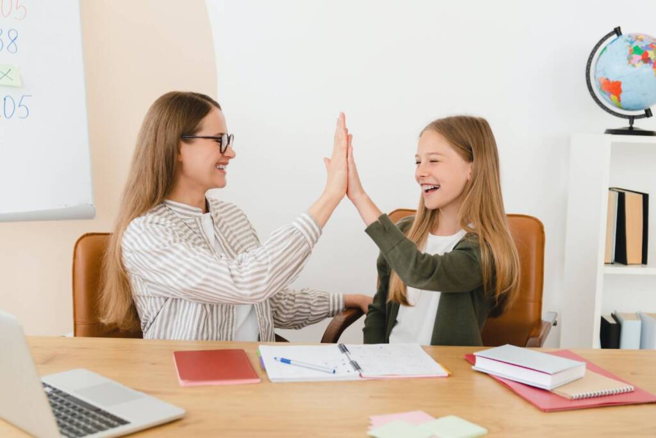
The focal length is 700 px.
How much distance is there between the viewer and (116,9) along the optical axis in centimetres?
283

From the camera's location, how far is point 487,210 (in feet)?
6.76

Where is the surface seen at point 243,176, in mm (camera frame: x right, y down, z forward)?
(-356, -180, 2951)

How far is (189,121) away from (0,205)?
1043 mm

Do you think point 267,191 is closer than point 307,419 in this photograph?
No

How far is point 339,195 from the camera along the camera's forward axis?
6.43ft

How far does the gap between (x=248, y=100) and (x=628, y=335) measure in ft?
5.92

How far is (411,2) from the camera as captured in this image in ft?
9.52

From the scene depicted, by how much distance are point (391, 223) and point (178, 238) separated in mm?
580

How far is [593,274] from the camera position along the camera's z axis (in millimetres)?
2781

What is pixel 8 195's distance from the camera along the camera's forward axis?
8.68 feet

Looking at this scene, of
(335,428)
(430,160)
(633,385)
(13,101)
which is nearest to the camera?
(335,428)

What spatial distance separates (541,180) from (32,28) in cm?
209

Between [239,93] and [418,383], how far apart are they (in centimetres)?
178

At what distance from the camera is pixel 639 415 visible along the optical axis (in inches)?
51.6

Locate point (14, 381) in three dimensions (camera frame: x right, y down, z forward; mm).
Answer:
(-500, 258, 1122)

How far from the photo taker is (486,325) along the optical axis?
2355 mm

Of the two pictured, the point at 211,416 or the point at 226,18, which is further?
the point at 226,18

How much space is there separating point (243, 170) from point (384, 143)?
601 millimetres

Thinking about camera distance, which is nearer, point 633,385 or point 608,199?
point 633,385

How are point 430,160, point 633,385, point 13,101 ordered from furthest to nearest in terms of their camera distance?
point 13,101 > point 430,160 > point 633,385

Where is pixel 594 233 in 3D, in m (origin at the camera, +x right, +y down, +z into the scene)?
(1.04, 0.06, 2.74)

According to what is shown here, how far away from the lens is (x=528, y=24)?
2904 millimetres
